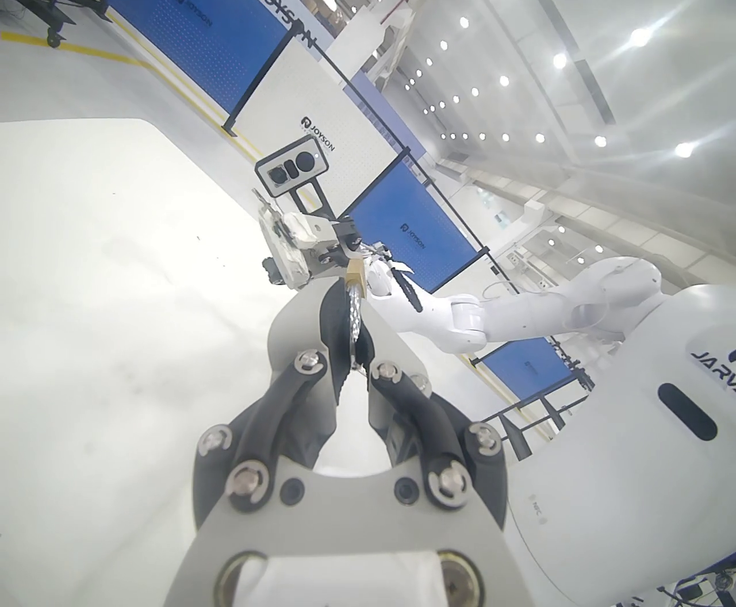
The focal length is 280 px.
Question: Which of these two is further from the camera: the spot at (104, 500), the spot at (537, 583)?
Answer: The spot at (537, 583).

Question: I'd like the distance from the camera to the spot at (634, 312). Write numbers in words.
Answer: Forty centimetres.

Question: Is it the spot at (233, 84) or the spot at (483, 255) that's farther from the camera?
Answer: The spot at (483, 255).

Question: How far does the camera sit from the spot at (372, 214)? Write numbers in words.
Answer: Three hundred eleven centimetres.

Question: Work out how far the spot at (292, 171) is from the camera's viewpoint. Write numbers in words.
Answer: Twenty-six centimetres.

Question: What's the length of the vector from the spot at (233, 84) to the spot at (634, 312)? Write numbers in words.
Answer: Three hundred forty-six centimetres.

